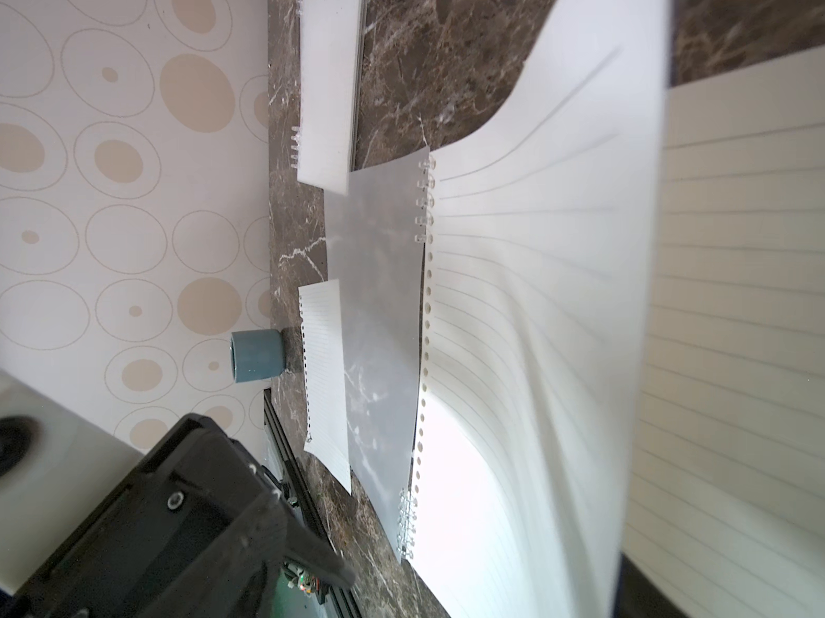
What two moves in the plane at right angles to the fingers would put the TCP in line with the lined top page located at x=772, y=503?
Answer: 9.6 cm to the right, 0.3 cm up
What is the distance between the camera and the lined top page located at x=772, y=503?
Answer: 9.4 cm
